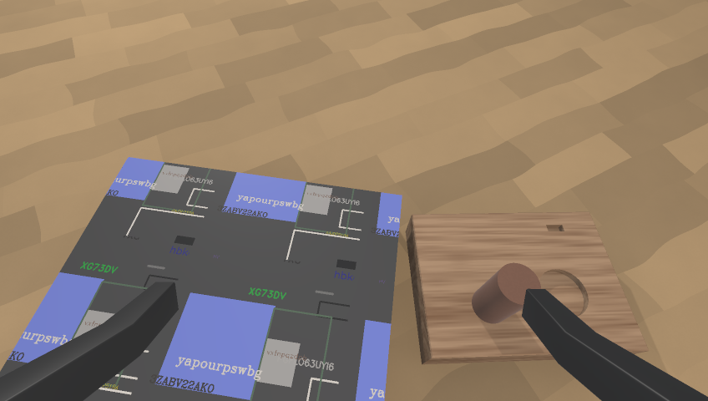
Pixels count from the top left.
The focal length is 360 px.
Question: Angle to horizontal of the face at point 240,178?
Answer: 0°.

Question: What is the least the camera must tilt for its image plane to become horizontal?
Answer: 31°.

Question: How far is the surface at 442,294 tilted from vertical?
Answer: 90°.

